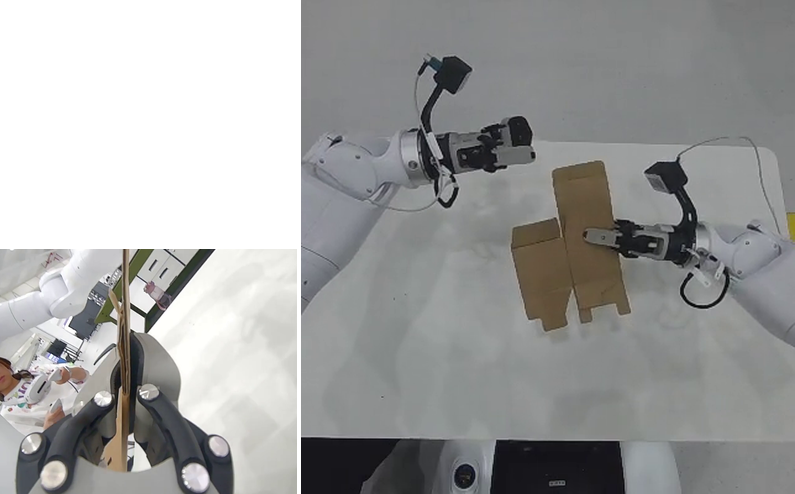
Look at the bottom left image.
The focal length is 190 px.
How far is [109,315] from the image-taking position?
0.98m

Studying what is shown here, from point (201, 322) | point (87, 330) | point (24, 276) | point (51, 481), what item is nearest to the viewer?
point (51, 481)

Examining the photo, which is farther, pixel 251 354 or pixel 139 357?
pixel 251 354

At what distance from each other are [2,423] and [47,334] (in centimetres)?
495.6

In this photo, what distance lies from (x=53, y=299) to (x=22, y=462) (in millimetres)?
440

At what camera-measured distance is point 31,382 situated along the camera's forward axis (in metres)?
0.89

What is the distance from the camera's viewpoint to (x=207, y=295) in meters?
0.45

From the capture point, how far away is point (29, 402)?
846 mm

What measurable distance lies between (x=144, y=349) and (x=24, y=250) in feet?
24.30

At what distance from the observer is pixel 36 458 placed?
65 millimetres

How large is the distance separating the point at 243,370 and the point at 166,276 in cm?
161.7

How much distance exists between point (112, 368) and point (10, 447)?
441 mm

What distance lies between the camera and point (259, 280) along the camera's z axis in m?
0.32

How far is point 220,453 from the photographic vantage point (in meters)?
0.07

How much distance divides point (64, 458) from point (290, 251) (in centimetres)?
40.6

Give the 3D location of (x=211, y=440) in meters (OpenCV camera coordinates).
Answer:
(0.024, 0.026, 0.077)

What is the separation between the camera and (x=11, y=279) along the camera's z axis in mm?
5219

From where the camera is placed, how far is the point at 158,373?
3.93 inches

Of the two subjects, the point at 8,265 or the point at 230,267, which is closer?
the point at 230,267

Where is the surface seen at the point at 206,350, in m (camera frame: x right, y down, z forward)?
(0.114, -0.044, 0.376)

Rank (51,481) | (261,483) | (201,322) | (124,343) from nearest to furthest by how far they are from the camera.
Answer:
1. (51,481)
2. (124,343)
3. (261,483)
4. (201,322)

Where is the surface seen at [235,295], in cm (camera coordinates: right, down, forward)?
(17.2, -15.0, 35.9)

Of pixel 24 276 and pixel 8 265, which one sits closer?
pixel 8 265
